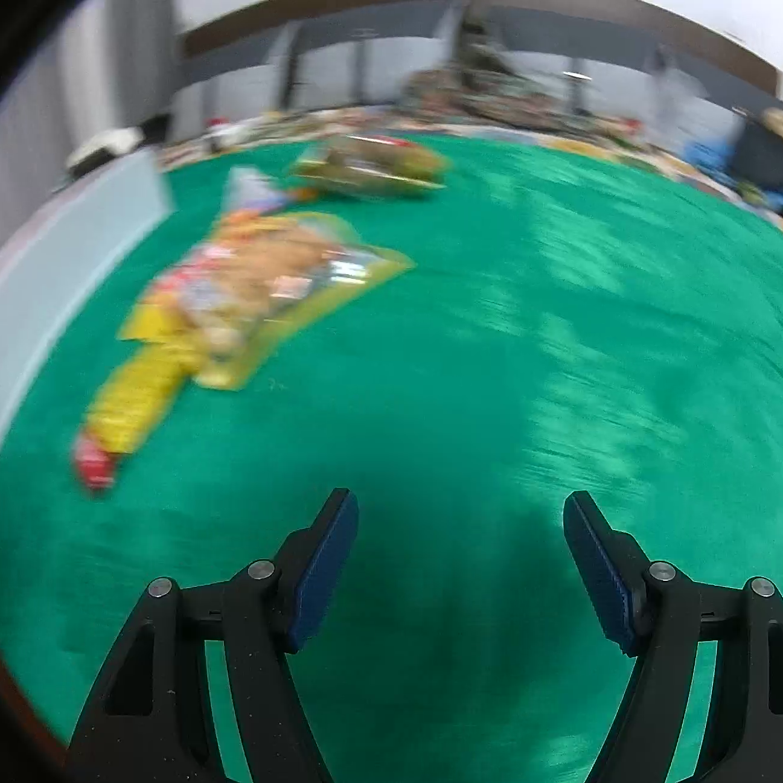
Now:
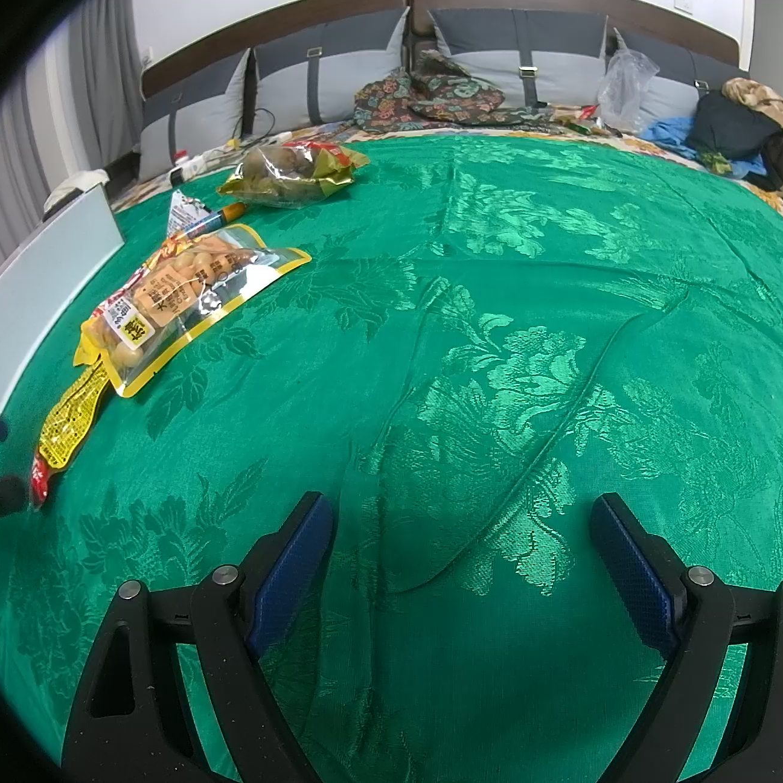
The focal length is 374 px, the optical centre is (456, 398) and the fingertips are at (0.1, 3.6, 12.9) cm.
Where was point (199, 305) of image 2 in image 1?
[292, 297]
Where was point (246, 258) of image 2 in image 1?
[339, 254]
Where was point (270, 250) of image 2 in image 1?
[358, 248]
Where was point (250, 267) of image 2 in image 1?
[341, 263]
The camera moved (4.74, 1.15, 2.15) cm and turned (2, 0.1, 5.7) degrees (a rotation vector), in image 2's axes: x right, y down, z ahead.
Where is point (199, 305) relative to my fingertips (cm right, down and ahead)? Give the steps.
In image 1: (292, 297)
Lens distortion: too large to triangulate
Depth by eye ≈ 17.1 cm
Right of the camera ≈ -14.7 cm
Down from the camera ≈ -5.3 cm
From the fingertips = (right, down, depth) - fingertips = (-14.7, -5.3, 17.1) - (0.1, 3.6, 12.9) = (-14.8, -8.9, 4.2) cm
Is that point where the fingertips would close? no
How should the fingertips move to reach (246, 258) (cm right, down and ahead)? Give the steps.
In image 1: (339, 254)
Lens distortion: too large to triangulate
Depth by eye ≈ 19.3 cm
Right of the camera ≈ -13.0 cm
Down from the camera ≈ -8.7 cm
From the fingertips = (right, down, depth) - fingertips = (-13.0, -8.7, 19.3) - (0.1, 3.6, 12.9) = (-13.1, -12.3, 6.4) cm
Is that point where the fingertips would close? no
